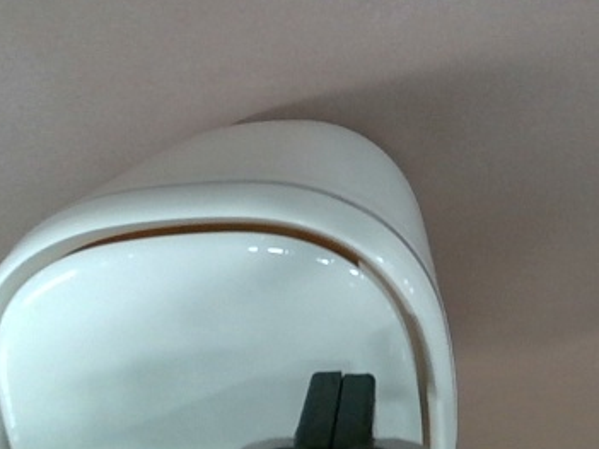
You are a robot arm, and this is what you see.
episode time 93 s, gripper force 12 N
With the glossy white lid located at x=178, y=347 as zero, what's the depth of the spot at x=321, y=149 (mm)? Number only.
50

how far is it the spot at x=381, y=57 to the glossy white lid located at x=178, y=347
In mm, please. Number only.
150

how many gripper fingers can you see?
Two gripper fingers are visible.

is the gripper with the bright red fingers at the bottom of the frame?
It's there, but its fingers are black.

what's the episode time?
93 s

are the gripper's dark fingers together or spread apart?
They're together, with almost no gap between them.

